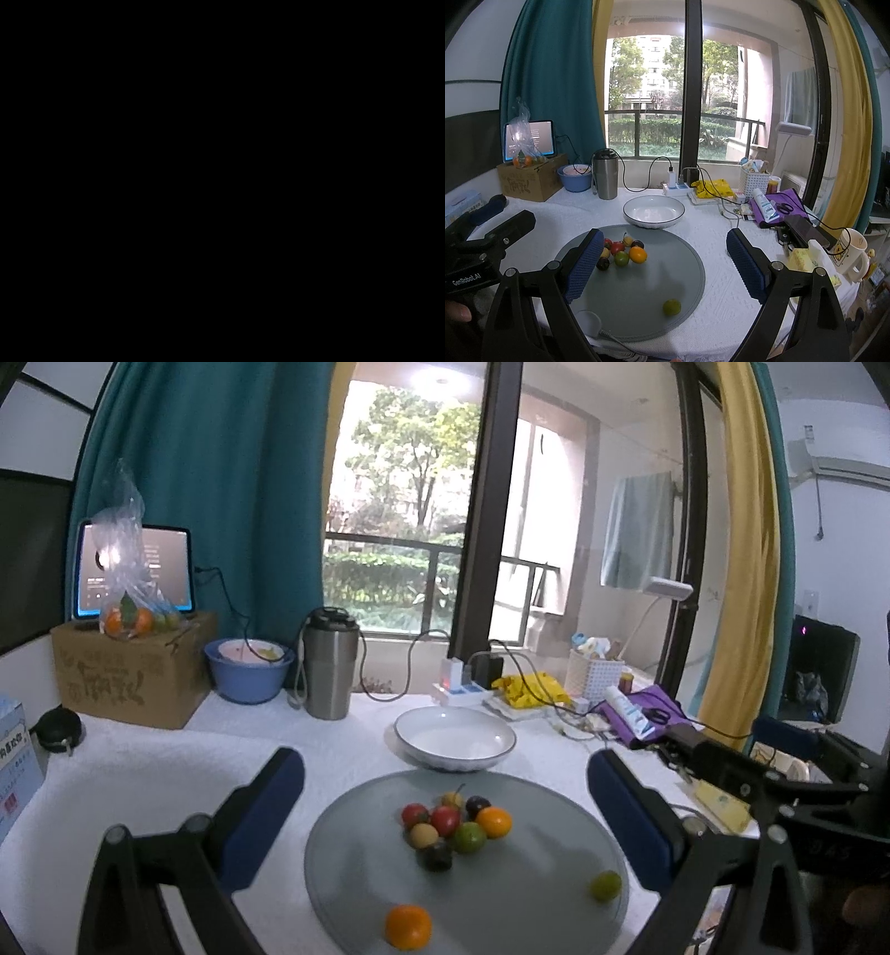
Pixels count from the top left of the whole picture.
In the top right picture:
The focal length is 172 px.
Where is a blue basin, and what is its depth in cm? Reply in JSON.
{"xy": [577, 178], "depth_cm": 57.1}
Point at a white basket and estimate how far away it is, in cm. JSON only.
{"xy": [755, 178], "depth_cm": 55.4}
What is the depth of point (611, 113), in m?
1.938
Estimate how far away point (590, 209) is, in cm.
51.6
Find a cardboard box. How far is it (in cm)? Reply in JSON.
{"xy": [531, 178], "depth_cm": 46.6}
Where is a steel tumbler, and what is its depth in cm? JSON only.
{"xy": [605, 175], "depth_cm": 55.6}
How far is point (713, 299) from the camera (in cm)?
23.8
